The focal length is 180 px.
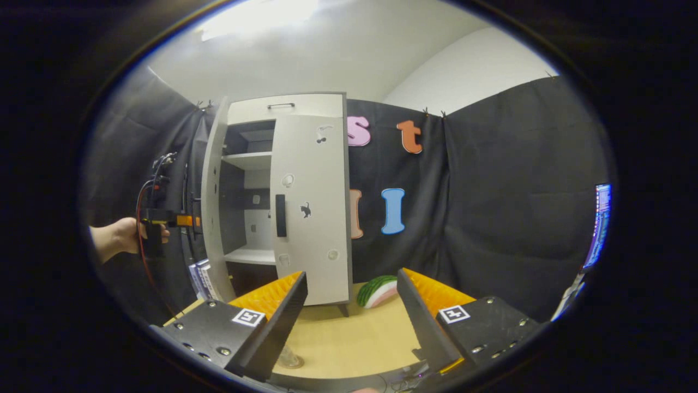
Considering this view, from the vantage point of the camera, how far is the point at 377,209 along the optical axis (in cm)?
104.7

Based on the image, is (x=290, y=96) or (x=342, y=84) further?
(x=342, y=84)

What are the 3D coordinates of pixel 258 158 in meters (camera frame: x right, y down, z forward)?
(-0.370, -0.196, 0.621)

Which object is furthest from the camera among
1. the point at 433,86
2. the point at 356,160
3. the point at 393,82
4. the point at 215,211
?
the point at 393,82

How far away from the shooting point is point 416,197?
1.11 meters

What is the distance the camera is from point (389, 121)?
1.08m

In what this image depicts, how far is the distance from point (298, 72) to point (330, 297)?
2.62 meters

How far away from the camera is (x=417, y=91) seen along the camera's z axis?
153.2cm

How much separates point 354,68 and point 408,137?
5.156 feet

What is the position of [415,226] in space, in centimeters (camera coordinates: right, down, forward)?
(43.9, 19.3, 109.1)

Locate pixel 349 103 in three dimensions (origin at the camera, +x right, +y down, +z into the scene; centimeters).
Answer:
(-0.4, -75.9, 103.9)

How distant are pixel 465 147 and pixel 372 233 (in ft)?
3.13

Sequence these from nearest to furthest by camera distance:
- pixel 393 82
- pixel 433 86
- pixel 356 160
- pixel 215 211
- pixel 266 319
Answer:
pixel 266 319
pixel 215 211
pixel 356 160
pixel 433 86
pixel 393 82

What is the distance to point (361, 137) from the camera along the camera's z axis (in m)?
1.02

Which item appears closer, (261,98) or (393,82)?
(261,98)

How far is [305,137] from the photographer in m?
0.60

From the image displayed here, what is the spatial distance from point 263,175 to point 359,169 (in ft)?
1.80

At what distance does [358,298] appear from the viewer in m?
0.78

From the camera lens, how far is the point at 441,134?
1163 millimetres

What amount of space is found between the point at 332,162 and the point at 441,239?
41.06 inches

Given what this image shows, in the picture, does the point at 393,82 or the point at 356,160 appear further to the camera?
the point at 393,82

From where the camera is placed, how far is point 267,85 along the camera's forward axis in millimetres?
1757

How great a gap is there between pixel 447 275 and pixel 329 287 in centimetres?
96.9
